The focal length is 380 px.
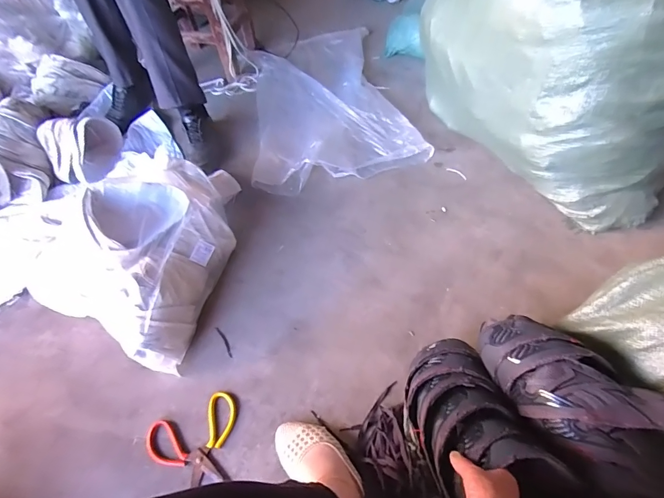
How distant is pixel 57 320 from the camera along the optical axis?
0.94 m

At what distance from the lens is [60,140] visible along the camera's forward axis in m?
1.20

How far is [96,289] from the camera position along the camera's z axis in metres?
0.82

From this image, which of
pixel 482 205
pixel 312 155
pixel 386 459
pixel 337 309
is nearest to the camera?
pixel 386 459

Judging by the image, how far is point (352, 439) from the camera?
0.71m

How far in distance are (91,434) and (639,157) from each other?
1.26 m

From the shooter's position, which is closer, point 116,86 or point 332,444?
point 332,444

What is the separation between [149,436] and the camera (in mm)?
752

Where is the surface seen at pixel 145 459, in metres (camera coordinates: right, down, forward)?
(-0.342, 0.391, 0.729)

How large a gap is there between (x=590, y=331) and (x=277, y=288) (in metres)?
0.65

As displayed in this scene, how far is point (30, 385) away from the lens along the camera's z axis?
2.890 ft

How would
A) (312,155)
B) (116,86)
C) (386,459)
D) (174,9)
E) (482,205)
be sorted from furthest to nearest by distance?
1. (174,9)
2. (116,86)
3. (312,155)
4. (482,205)
5. (386,459)

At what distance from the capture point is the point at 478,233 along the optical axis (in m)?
0.95

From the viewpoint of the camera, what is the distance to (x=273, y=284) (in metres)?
0.92

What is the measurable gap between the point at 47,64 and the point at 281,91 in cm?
81.3

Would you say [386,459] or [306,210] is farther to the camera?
[306,210]

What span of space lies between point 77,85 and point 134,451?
52.07 inches

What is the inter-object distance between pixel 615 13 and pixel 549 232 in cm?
48.9

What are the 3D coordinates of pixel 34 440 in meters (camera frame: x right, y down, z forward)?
(-0.596, 0.386, 0.807)

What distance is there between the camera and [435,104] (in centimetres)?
111.9

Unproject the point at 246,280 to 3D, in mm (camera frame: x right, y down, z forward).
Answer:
(-203, 76, 938)

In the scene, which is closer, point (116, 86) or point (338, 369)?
point (338, 369)

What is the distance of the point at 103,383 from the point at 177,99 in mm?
801
